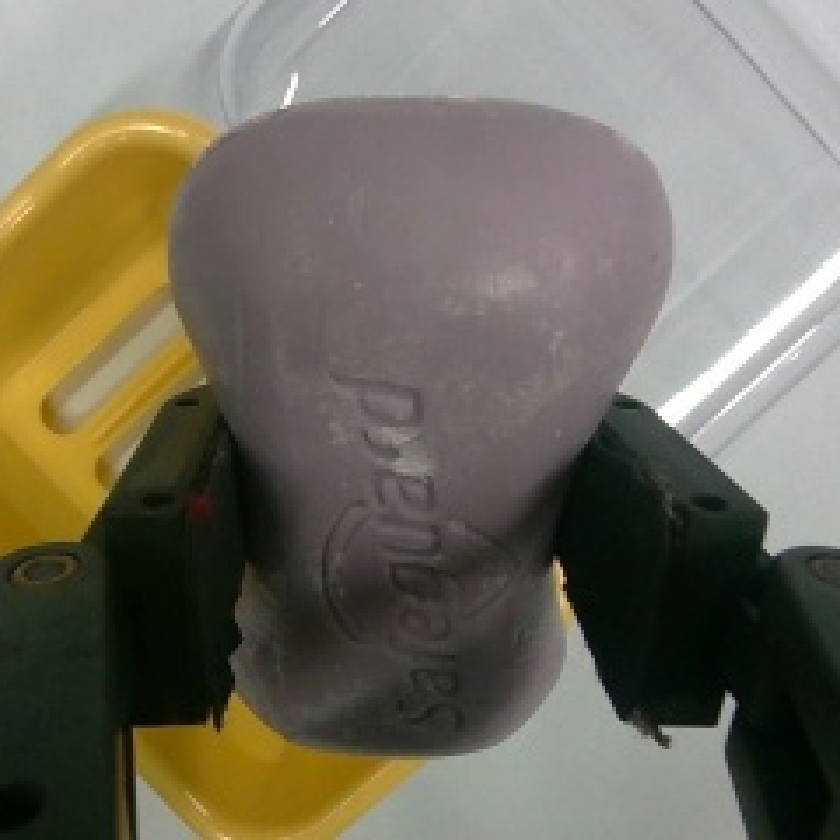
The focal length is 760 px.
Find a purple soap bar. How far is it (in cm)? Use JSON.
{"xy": [418, 250], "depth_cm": 6.5}
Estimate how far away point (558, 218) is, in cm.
6.7
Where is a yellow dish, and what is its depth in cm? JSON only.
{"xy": [15, 369], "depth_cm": 16.2}
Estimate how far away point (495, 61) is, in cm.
16.4
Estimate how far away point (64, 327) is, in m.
0.162
